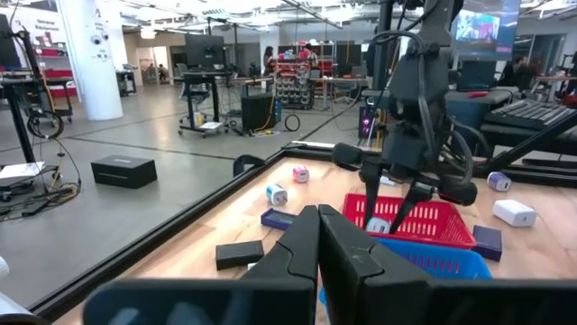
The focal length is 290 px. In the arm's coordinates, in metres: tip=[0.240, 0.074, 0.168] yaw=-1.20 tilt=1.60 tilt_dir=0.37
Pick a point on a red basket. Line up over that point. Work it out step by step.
Red basket: pixel (434, 226)
Where the gripper would land: below the image
Gap right in the image ≈ 0.197 m
Gap up in the image ≈ 0.282 m
Image right, in the arm's axes = (cos(yaw), sin(yaw)) = (cos(-1.20), sin(-1.20)) = (0.362, -0.932)
Image up, in the arm's axes = (-sin(yaw), cos(yaw)) = (0.932, 0.362)
Move = gap right × image right + gap up × image up = 0.197 × (0.362, -0.932) + 0.282 × (0.932, 0.362) = (0.334, -0.082) m
New position = tip + move = (0.240, 0.074) + (0.334, -0.082) = (0.574, -0.008) m
Distance to move = √(0.334² + (-0.082)²) = 0.344 m
Already lined up (within 0.02 m)? 0.344 ≥ 0.02, so no
